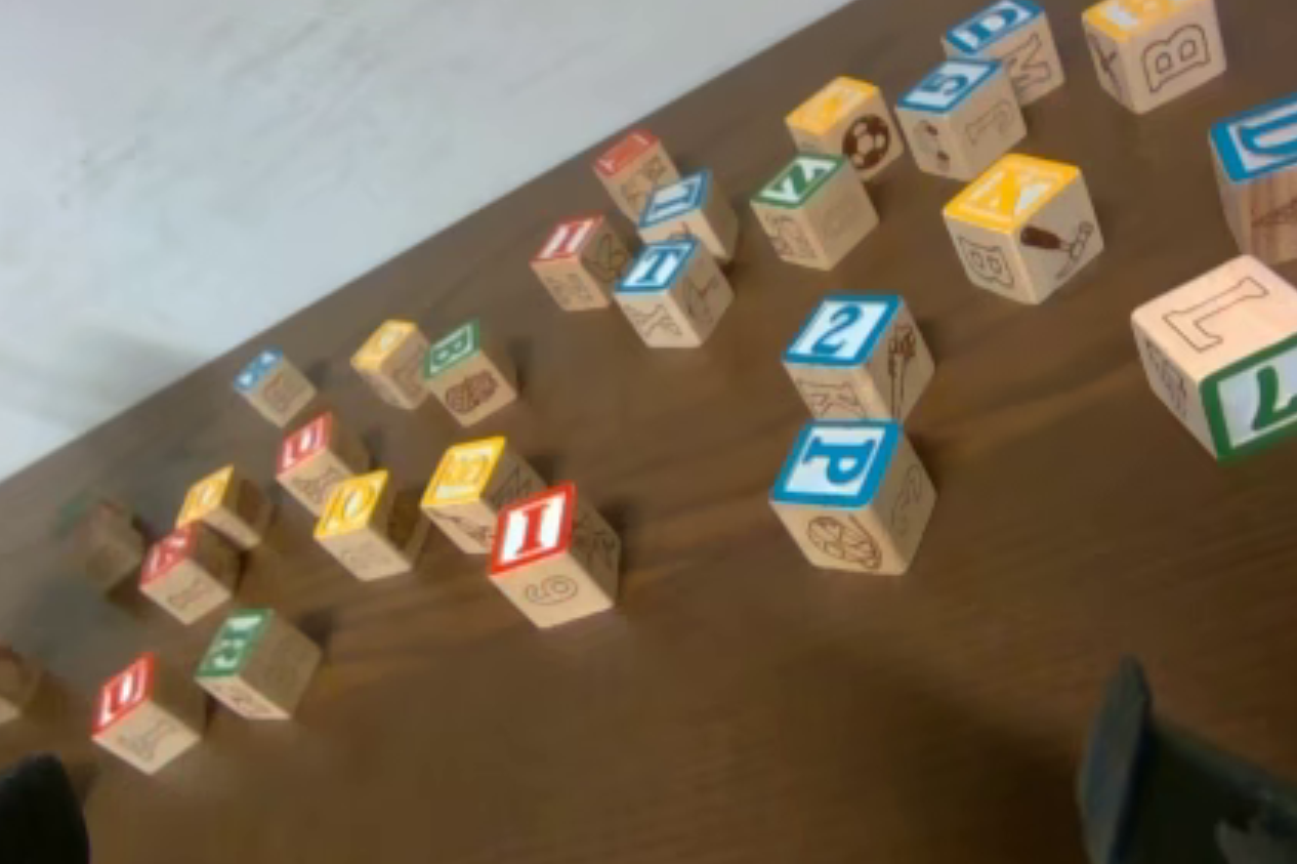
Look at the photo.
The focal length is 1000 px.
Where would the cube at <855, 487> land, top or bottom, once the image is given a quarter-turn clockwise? Bottom
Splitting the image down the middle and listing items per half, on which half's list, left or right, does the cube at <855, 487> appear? Right
